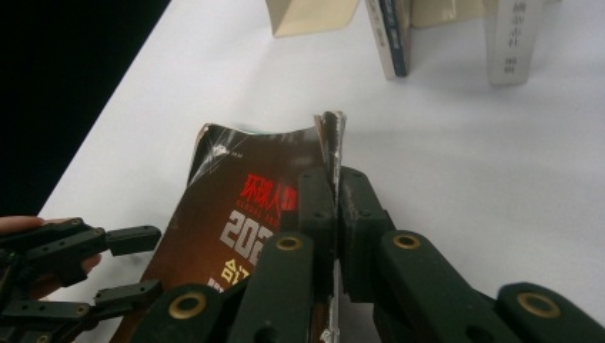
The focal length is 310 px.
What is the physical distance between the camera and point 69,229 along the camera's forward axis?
243 millimetres

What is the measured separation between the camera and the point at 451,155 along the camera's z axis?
6.67 inches

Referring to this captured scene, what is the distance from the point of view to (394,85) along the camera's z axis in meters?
0.209

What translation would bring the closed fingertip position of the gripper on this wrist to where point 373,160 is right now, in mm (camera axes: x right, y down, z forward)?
(35, -14, 81)

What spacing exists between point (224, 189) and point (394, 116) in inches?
5.43

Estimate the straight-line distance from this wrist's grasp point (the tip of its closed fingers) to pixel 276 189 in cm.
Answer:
10.7

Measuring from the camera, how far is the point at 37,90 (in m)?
0.993

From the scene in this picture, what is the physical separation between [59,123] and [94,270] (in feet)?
3.313

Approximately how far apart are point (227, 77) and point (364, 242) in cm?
28.7

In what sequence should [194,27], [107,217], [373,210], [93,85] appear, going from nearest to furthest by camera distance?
1. [373,210]
2. [107,217]
3. [194,27]
4. [93,85]

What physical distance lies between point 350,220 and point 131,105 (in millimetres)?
433

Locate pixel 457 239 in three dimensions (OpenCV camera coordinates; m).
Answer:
(0.076, 0.033, 0.151)

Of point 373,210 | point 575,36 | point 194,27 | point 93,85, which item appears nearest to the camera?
point 373,210

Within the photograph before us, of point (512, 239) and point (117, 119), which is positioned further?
point (117, 119)

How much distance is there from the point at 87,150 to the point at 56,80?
2.733 ft

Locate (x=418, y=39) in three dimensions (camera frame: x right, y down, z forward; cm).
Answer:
(8.1, -9.2, 21.4)

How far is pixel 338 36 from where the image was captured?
25.9 cm

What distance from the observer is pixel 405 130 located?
0.190 metres

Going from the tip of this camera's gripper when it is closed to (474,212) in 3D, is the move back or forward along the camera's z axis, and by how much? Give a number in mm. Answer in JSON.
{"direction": "forward", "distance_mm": 40}

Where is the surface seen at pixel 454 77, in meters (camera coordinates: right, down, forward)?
(0.093, -0.057, 0.188)

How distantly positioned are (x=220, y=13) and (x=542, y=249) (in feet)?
1.355

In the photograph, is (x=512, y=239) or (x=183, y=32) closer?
(x=512, y=239)

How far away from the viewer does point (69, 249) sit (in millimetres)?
232

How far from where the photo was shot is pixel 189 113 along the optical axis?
13.18 inches

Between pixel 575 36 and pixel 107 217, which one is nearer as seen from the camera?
pixel 575 36

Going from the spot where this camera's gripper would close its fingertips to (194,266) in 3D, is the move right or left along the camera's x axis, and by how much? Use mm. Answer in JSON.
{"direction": "left", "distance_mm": 88}

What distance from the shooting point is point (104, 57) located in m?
1.131
